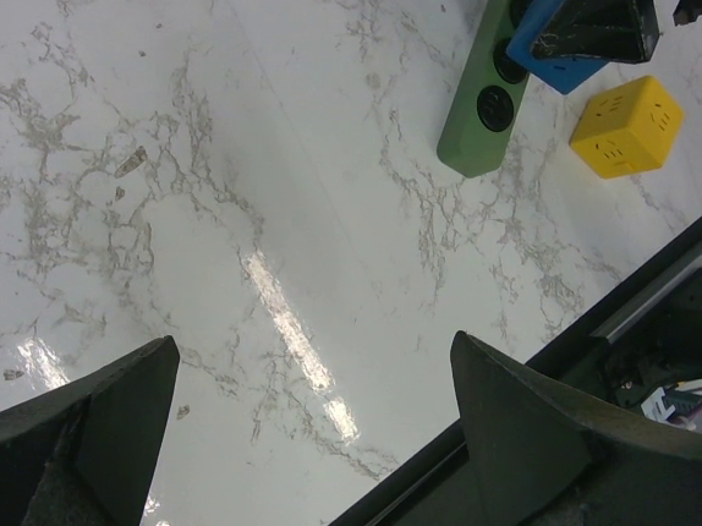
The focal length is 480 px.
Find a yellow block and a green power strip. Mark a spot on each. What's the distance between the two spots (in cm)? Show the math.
Yellow block: pixel (630, 124), depth ≈ 40.3 cm
Green power strip: pixel (477, 130), depth ≈ 37.7 cm
Gap in the image plane ≈ 14.1 cm
Depth gap = 40.3 - 37.7 = 2.6 cm
Straight-line distance = √(gap in the image plane² + depth gap²) = √(14.1² + 2.6²) = 14.3 cm
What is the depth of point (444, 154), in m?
0.39
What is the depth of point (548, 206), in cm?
44.6
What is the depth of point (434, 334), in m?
0.40
